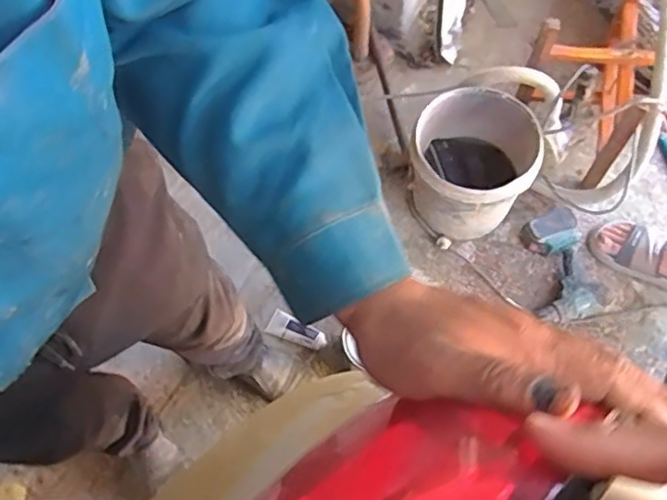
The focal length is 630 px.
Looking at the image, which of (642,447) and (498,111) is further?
(498,111)

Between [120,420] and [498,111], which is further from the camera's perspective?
[498,111]

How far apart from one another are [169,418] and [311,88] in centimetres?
109.8

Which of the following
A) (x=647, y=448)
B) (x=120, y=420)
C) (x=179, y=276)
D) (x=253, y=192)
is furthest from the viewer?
(x=120, y=420)

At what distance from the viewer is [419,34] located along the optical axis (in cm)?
170.8

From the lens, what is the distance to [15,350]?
362 millimetres

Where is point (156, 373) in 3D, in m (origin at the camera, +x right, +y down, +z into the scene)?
(-0.390, 0.272, 1.396)

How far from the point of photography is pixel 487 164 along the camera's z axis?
1435mm

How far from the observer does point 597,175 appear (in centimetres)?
147.0

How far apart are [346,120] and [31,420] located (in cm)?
49.7

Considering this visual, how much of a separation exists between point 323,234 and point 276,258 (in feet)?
0.117

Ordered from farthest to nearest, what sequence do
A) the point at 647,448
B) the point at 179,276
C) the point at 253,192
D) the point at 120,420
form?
1. the point at 120,420
2. the point at 179,276
3. the point at 253,192
4. the point at 647,448

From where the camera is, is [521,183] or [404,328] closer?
[404,328]

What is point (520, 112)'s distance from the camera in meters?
1.328

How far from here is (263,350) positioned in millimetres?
1324

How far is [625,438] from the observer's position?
0.252 metres

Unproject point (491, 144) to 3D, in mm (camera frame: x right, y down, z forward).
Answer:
(362, -241, 1455)

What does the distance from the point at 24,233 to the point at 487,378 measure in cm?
22.7

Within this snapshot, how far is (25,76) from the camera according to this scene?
23.8 centimetres

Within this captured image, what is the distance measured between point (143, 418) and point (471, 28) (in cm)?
132.0

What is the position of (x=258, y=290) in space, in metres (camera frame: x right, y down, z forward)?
(-0.171, 0.092, 1.456)

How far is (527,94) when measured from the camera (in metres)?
1.416

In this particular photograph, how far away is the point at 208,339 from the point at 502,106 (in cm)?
81.0
